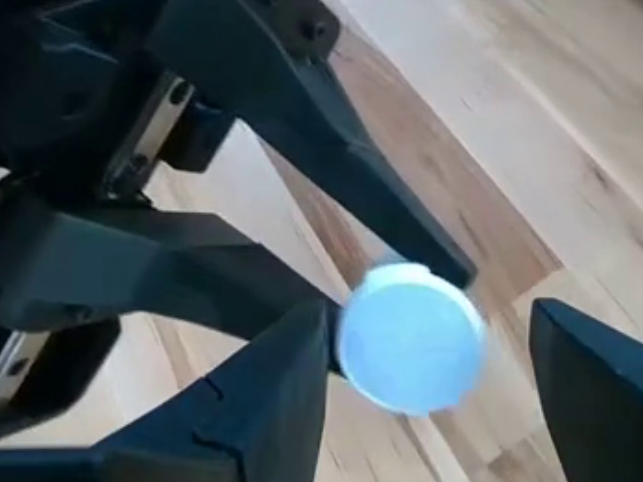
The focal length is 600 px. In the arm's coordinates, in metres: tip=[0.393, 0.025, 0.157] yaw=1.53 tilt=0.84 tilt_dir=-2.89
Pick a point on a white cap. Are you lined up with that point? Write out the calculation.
White cap: pixel (412, 327)
Going straight down, the gripper lands at: (440, 321)
Gap right in the picture ≈ -0.005 m
Gap up in the picture ≈ -0.001 m
Picture right, in the arm's axes = (cos(yaw), sin(yaw)) = (cos(1.53), sin(1.53)) = (0.041, 0.999)
Picture up, in the arm's axes = (-sin(yaw), cos(yaw)) = (-0.999, 0.041)
Move = gap right × picture right + gap up × picture up = -0.005 × (0.041, 0.999) + (-0.001) × (-0.999, 0.041) = (0.001, -0.005) m
Goal = tip + move = (0.393, 0.025) + (0.001, -0.005) = (0.394, 0.020) m
Distance to move = √(0.001² + (-0.005)²) = 0.005 m
Lined up (within 0.02 m)? 0.005 < 0.02, so yes
